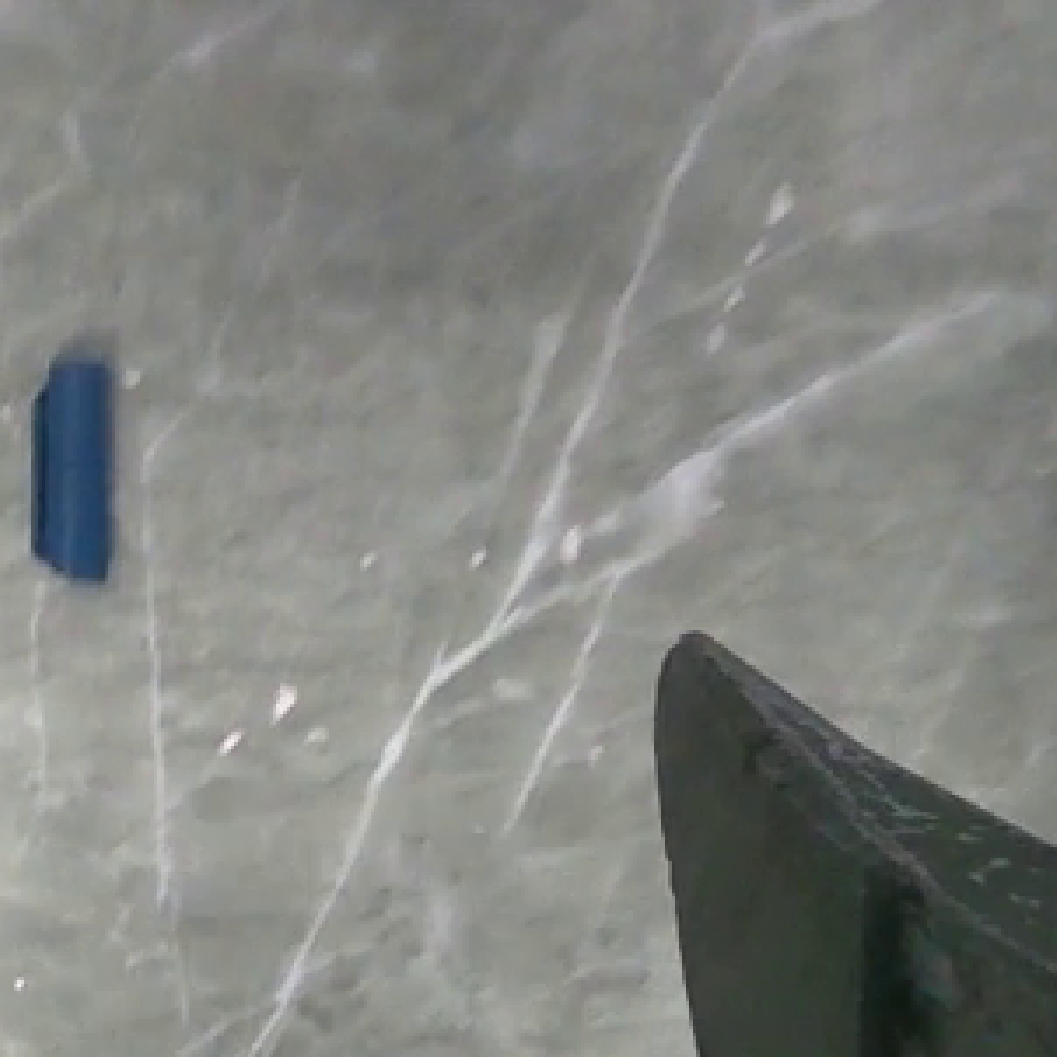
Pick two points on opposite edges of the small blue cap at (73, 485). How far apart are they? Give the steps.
Actual span ≈ 4.6 cm
Edge pixels: (71, 578), (78, 340)
Apparent span = √((78 - 71)² + (578 - 340)²) = 238 px
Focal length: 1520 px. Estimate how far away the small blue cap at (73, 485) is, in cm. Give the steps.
Distance = focal length · actual span / apparent span = 1520 · 4.6 / 238 = 29.4 cm
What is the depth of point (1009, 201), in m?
0.325
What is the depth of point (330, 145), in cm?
29.6
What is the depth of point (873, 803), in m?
0.095
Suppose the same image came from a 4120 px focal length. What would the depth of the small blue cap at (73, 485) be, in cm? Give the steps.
Distance = focal length · actual span / apparent span = 4120 · 4.6 / 238 = 79.6 cm
